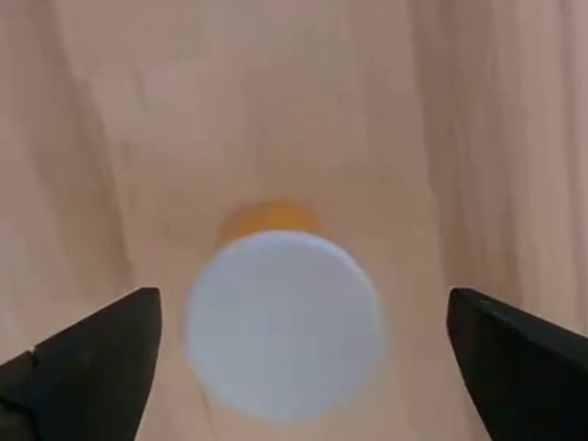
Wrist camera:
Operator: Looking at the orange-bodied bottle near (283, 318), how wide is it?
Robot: 0.045 m
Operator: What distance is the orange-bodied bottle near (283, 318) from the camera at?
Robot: 0.109 m
